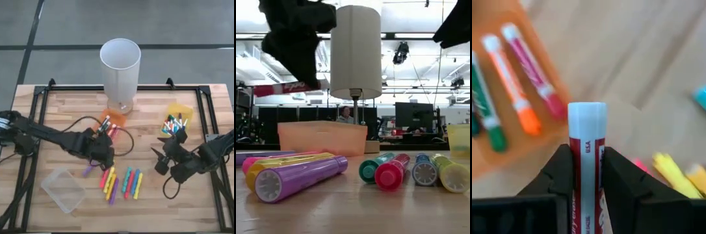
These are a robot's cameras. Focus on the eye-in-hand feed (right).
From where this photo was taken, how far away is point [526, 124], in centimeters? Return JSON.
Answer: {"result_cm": 21.1}
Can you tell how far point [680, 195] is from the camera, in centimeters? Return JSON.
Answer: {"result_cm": 6.4}
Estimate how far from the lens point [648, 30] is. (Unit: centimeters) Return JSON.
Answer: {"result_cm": 24.7}
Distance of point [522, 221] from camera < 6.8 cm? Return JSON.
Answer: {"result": true}
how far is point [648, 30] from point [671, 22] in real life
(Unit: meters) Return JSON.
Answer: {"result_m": 0.028}
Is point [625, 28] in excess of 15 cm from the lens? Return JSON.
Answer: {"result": true}
